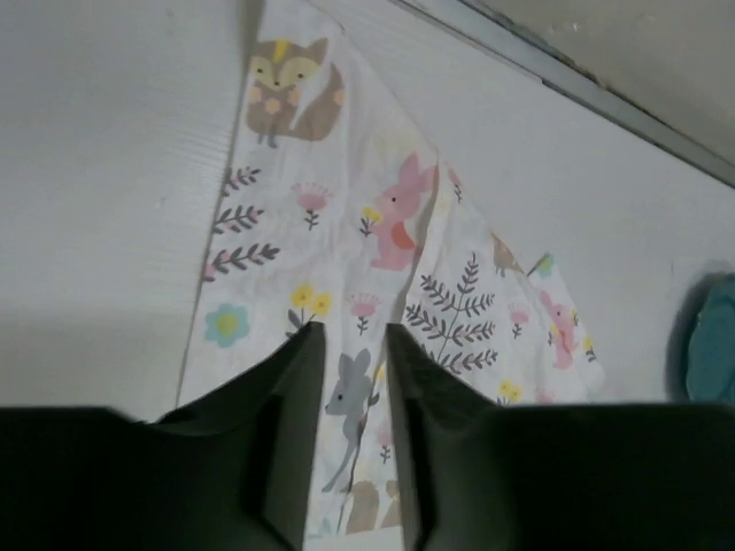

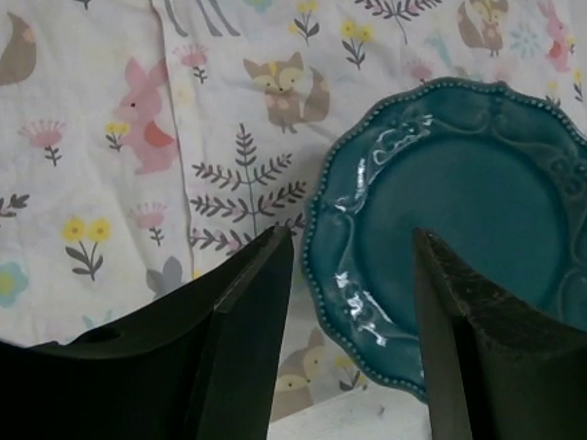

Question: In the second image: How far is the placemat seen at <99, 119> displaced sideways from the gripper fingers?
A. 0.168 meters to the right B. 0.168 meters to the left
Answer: B

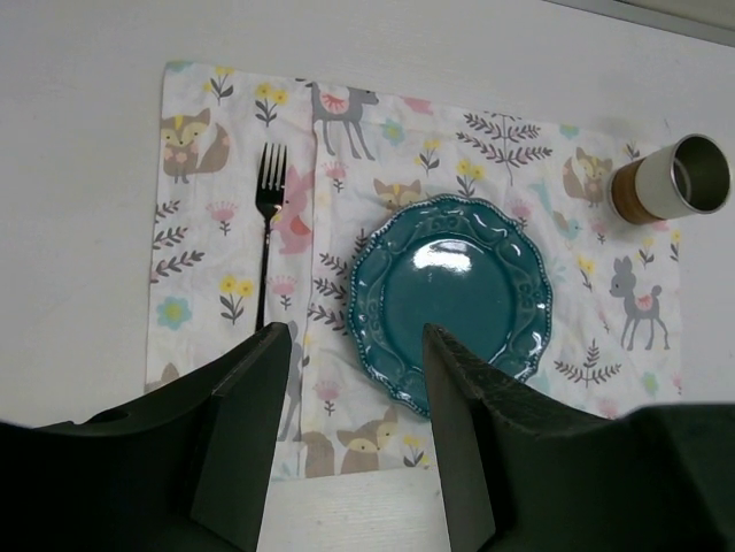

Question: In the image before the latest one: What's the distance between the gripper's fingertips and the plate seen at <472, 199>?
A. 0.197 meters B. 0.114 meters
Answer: A

